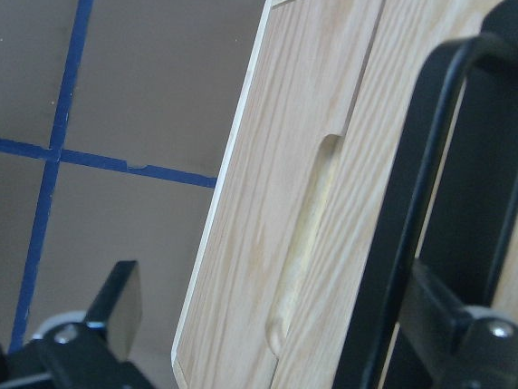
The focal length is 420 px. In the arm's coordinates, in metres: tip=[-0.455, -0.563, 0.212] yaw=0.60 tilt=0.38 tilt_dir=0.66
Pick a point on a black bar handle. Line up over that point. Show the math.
Black bar handle: at (405, 225)
Going straight down, the gripper lands at: (161, 175)
Error right in the picture ≈ 0.028 m
Error up in the picture ≈ 0.027 m (measured in the arm's xy plane; from this camera angle, the point appears below the landing spot)
Picture right, in the arm's axes = (cos(yaw), sin(yaw)) = (cos(0.60), sin(0.60)) = (0.825, 0.565)
Picture up, in the arm's axes = (-sin(yaw), cos(yaw)) = (-0.565, 0.825)
Move = error right · picture right + error up · picture up = 0.028 · (0.825, 0.565) + 0.027 · (-0.565, 0.825) = (0.008, 0.038) m
Goal = tip + move = (-0.455, -0.563) + (0.008, 0.038) = (-0.447, -0.525) m
Distance to move = √(0.008² + 0.038²) = 0.039 m
Already lined up (within 0.02 m)? 0.039 ≥ 0.02, so no
